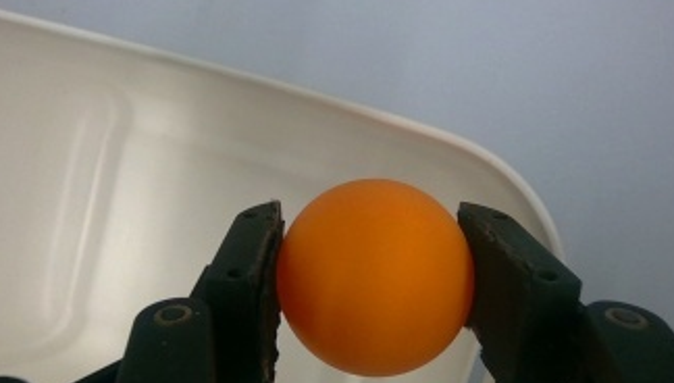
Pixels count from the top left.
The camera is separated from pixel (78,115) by 269 millimetres.
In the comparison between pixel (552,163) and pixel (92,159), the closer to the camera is pixel (552,163).
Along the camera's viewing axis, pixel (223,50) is 264 millimetres out.
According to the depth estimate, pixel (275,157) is 258 millimetres from the camera.
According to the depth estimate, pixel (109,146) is 275 millimetres from the camera.
